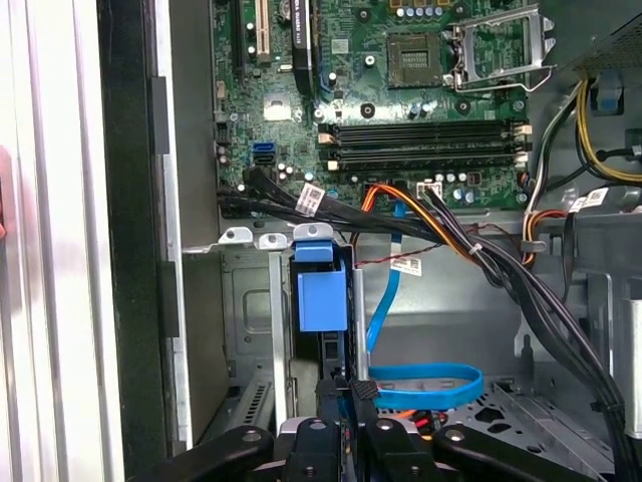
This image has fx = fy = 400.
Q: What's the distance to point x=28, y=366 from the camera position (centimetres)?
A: In camera coordinates, point x=28, y=366 has a depth of 34.1 cm.
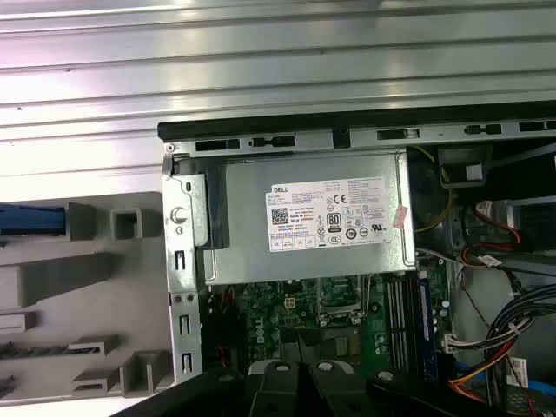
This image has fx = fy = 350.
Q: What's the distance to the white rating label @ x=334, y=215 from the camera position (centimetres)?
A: In camera coordinates, the white rating label @ x=334, y=215 has a depth of 22.0 cm.
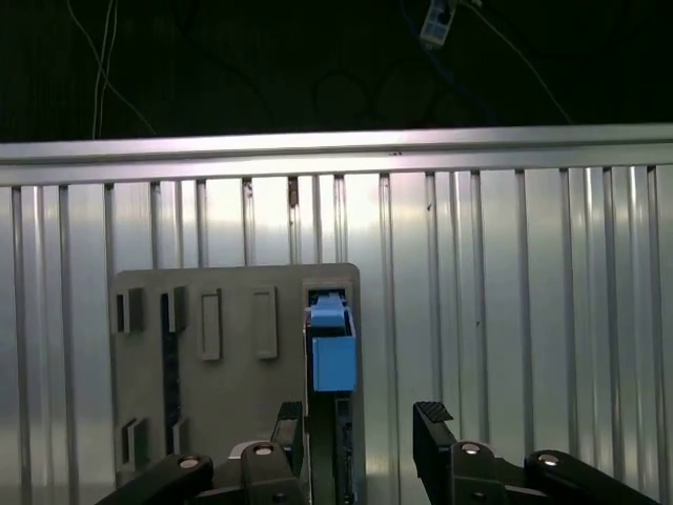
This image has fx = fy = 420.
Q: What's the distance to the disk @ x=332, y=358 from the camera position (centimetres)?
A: In camera coordinates, the disk @ x=332, y=358 has a depth of 20.2 cm.
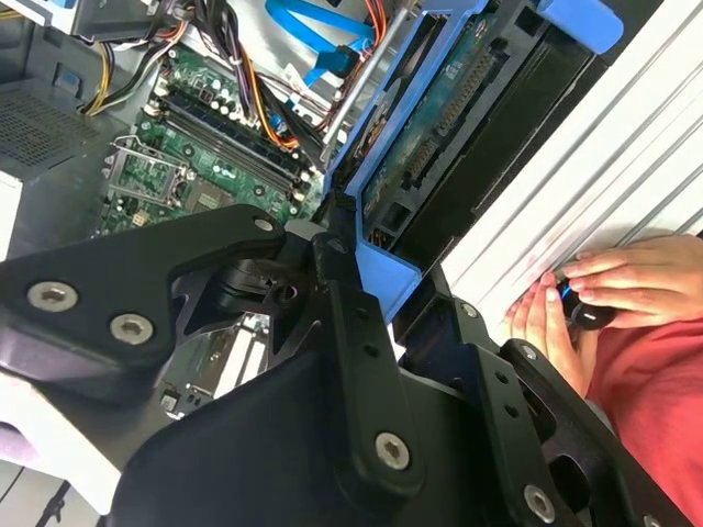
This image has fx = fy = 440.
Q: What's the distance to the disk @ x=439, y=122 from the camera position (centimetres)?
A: In camera coordinates, the disk @ x=439, y=122 has a depth of 11.8 cm.
